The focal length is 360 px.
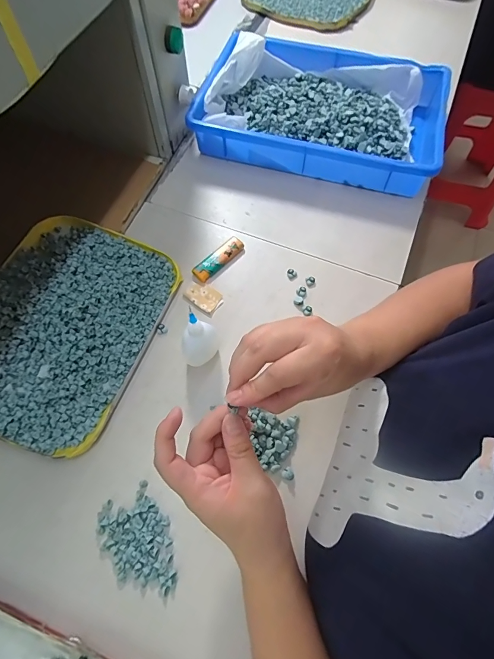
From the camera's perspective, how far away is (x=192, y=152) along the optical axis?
0.59 metres

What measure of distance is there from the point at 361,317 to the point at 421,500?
0.503 ft

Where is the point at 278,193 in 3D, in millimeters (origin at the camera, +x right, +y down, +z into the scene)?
(47, -205, 545)

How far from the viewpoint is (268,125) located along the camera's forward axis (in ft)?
1.89

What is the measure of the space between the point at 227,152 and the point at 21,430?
0.47m

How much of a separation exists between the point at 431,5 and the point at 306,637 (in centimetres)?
114.9

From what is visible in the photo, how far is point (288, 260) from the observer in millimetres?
490

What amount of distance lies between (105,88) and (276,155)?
24.9 centimetres

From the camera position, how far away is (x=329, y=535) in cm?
27.9

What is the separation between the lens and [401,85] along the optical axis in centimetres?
60.1

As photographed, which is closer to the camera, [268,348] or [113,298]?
[268,348]

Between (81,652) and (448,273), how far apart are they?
1.613 feet

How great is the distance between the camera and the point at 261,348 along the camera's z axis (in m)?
0.26

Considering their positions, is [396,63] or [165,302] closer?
[165,302]

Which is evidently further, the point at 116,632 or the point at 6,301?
the point at 6,301

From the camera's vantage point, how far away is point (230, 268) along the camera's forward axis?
0.48m

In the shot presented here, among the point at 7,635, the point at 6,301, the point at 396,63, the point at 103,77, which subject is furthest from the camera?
the point at 396,63

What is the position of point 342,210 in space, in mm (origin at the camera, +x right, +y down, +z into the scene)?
(141, -175, 531)

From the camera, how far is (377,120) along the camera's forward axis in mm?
568

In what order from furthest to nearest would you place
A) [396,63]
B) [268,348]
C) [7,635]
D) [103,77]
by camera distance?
1. [396,63]
2. [103,77]
3. [7,635]
4. [268,348]

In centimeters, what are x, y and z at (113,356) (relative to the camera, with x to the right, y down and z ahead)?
(-15.4, 3.1, 41.6)

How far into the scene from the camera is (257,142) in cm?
52.1

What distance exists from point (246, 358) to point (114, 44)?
1.404 ft
